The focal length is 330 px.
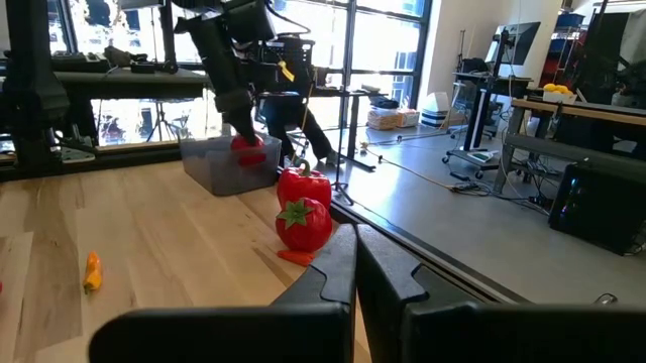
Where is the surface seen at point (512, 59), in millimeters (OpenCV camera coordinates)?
(1662, -1124, 2960)

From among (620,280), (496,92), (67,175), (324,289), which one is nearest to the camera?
(324,289)

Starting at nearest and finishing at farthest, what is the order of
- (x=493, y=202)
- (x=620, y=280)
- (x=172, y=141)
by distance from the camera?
(x=172, y=141) < (x=620, y=280) < (x=493, y=202)

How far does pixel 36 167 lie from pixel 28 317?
410mm

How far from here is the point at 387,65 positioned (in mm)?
4980

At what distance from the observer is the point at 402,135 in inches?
191.64

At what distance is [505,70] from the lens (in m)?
3.144

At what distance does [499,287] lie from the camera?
171.9 cm

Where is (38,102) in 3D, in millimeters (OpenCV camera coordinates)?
(-475, -132, 527)

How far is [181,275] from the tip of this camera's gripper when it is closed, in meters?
0.315

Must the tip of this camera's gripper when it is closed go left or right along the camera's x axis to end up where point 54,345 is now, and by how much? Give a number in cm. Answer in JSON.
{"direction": "left", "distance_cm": 23.7}

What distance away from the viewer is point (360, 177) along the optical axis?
10.612 feet

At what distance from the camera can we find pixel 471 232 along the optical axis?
2.287 metres

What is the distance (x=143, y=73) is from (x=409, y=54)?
468.5cm

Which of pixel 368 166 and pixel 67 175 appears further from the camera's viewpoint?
pixel 368 166

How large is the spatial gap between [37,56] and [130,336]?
0.698 meters

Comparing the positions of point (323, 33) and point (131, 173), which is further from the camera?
point (323, 33)

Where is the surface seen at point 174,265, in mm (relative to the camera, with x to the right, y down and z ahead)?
(-179, 95, 374)

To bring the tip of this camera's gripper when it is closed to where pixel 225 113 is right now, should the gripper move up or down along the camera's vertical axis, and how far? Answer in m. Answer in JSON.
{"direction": "up", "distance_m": 0.131}

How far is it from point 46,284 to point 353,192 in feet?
8.575

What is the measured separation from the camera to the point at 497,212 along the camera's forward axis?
2611mm

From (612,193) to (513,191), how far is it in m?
0.905

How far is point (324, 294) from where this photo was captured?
0.200 feet

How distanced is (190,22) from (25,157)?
15.04 inches

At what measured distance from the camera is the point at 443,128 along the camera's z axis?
5.389 m

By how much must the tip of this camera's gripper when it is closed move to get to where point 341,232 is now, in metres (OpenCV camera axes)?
(-0.007, -0.004, -0.013)

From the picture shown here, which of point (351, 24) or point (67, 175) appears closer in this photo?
point (67, 175)
